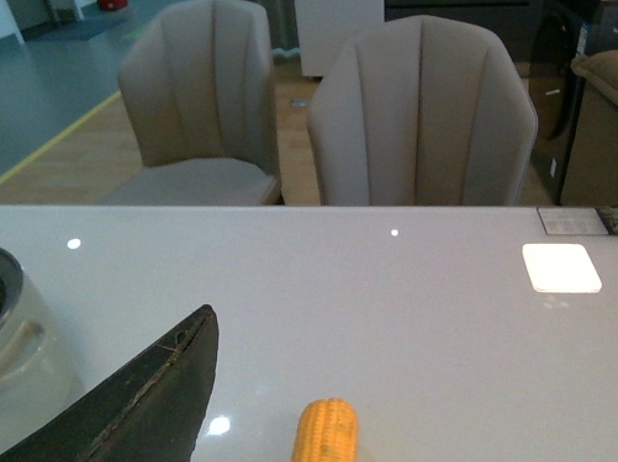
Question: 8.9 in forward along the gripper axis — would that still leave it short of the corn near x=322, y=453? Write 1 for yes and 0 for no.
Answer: 0

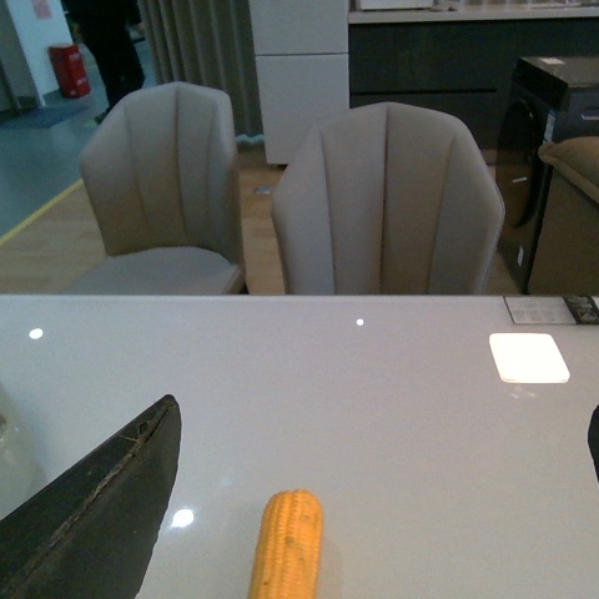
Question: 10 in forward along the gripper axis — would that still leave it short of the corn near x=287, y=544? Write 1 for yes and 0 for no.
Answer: 0

